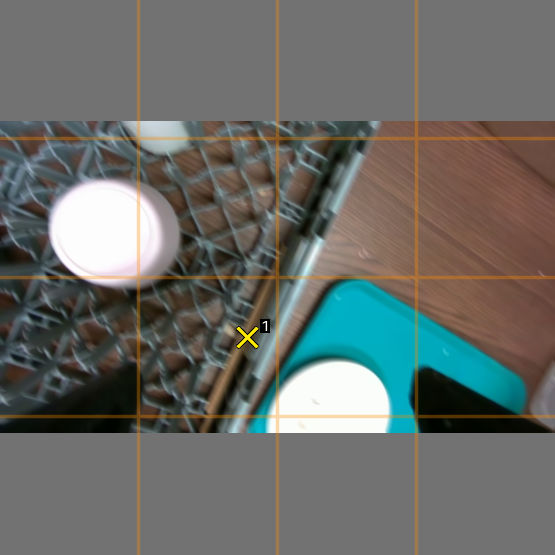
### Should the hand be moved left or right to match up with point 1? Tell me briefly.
Relative to my fingers, point 1 is on my left.

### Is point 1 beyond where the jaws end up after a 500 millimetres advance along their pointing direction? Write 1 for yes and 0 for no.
0

